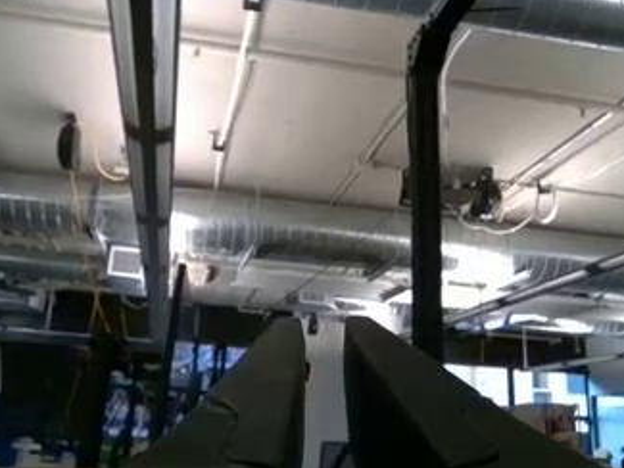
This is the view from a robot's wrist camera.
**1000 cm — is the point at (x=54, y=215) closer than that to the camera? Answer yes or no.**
Yes.

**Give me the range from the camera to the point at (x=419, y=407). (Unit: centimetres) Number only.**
7.3

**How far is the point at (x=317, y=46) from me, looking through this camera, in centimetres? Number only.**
324.0

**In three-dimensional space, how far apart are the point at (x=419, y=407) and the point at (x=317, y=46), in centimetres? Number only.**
331.8

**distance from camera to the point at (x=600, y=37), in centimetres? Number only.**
229.6

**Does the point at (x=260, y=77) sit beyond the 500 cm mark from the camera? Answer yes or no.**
No.

